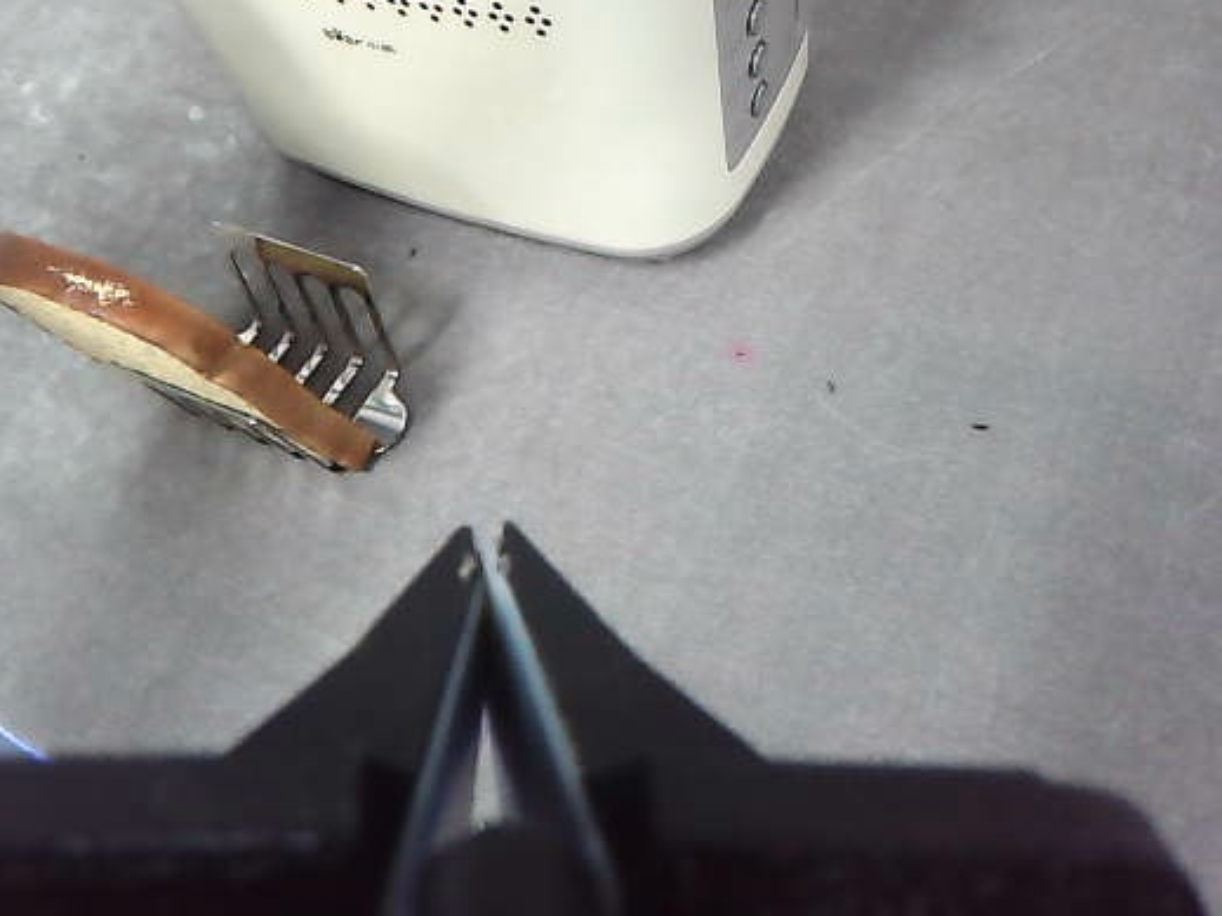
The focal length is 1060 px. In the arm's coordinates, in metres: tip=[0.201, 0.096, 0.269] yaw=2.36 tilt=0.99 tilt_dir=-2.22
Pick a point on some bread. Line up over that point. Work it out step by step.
Bread: pixel (142, 335)
Going straight down, the gripper lands at: (646, 912)
Gap right in the image: about -0.136 m
Gap up in the image: about 0.144 m
Image right, in the arm's axes = (cos(yaw), sin(yaw)) = (cos(2.36), sin(2.36)) = (-0.710, 0.704)
Image up, in the arm's axes = (-sin(yaw), cos(yaw)) = (-0.704, -0.710)
Move = gap right * image right + gap up * image up = -0.136 * (-0.710, 0.704) + 0.144 * (-0.704, -0.710) = (-0.005, -0.198) m
New position = tip + move = (0.201, 0.096) + (-0.005, -0.198) = (0.196, -0.102) m
Length of the move = sqrt((-0.005)^2 + (-0.198)^2) = 0.198 m
Lined up already (within 0.02 m)? 0.198 >= 0.02, so no
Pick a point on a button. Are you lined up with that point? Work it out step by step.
Button: pixel (756, 15)
Going straight down, the gripper lands at: (646, 912)
Gap right in the image: about 0.067 m
Gap up in the image: about 0.267 m
Image right, in the arm's axes = (cos(yaw), sin(yaw)) = (cos(2.36), sin(2.36)) = (-0.710, 0.704)
Image up, in the arm's axes = (-sin(yaw), cos(yaw)) = (-0.704, -0.710)
Move = gap right * image right + gap up * image up = 0.067 * (-0.710, 0.704) + 0.267 * (-0.704, -0.710) = (-0.236, -0.142) m
New position = tip + move = (0.201, 0.096) + (-0.236, -0.142) = (-0.035, -0.046) m
Length of the move = sqrt((-0.236)^2 + (-0.142)^2) = 0.275 m
Lined up (within 0.02 m)? 0.275 >= 0.02, so no
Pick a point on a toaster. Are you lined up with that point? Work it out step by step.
Toaster: pixel (493, 48)
Going straight down, the gripper lands at: (646, 912)
Gap right in the image: about -0.025 m
Gap up in the image: about 0.246 m
Image right, in the arm's axes = (cos(yaw), sin(yaw)) = (cos(2.36), sin(2.36)) = (-0.710, 0.704)
Image up, in the arm's axes = (-sin(yaw), cos(yaw)) = (-0.704, -0.710)
Move = gap right * image right + gap up * image up = -0.025 * (-0.710, 0.704) + 0.246 * (-0.704, -0.710) = (-0.155, -0.192) m
New position = tip + move = (0.201, 0.096) + (-0.155, -0.192) = (0.046, -0.096) m
Length of the move = sqrt((-0.155)^2 + (-0.192)^2) = 0.247 m
Lined up (within 0.02 m)? 0.247 >= 0.02, so no
